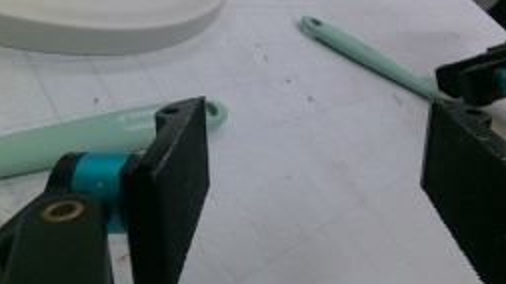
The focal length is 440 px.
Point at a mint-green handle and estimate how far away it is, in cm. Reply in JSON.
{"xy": [25, 153], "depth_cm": 11.7}
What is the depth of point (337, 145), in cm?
20.2
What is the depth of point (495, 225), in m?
0.074
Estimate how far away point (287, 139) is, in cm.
18.7
